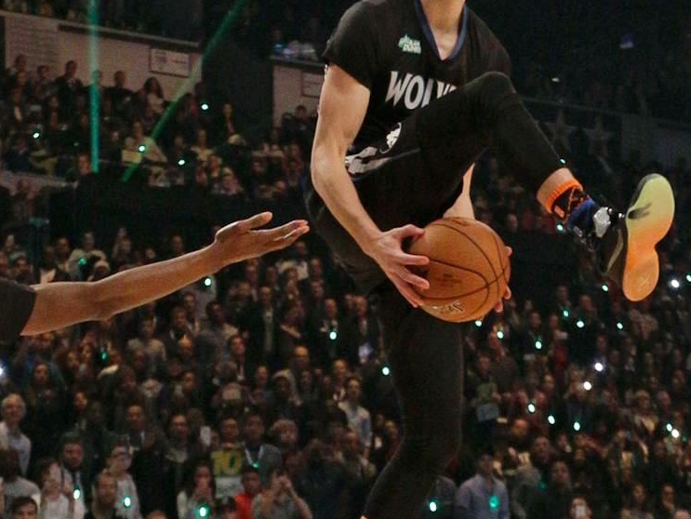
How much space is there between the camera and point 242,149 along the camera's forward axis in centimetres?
2396

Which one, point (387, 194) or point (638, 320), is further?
point (638, 320)

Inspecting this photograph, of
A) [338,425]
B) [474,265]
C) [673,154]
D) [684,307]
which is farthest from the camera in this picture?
[673,154]

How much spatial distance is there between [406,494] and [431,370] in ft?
1.55

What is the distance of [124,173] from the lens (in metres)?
22.5

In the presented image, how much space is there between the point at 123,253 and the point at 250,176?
15.2ft

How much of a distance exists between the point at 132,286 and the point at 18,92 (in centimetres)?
1749

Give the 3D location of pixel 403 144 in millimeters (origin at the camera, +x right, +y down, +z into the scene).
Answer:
(199, -398, 6282)

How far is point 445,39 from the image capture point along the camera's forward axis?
21.6 ft

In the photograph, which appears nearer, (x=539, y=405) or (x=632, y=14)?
(x=539, y=405)

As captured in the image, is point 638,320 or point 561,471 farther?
point 638,320

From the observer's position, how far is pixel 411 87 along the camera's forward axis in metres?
6.48

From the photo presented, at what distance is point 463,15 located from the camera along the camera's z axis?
6695mm

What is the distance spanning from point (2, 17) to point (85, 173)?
16.9ft

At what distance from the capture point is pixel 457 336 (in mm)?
6482

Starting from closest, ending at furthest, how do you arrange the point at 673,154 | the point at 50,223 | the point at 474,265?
the point at 474,265 → the point at 50,223 → the point at 673,154

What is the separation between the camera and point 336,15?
107 feet

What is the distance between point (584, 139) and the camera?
30.2 meters

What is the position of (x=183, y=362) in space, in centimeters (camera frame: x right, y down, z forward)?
(-155, 99, 1733)

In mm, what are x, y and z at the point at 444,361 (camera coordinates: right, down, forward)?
(343, 356, 6355)

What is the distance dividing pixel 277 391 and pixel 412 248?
11.6 m

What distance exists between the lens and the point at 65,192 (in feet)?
70.2

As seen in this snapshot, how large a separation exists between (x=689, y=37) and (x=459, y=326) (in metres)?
32.3
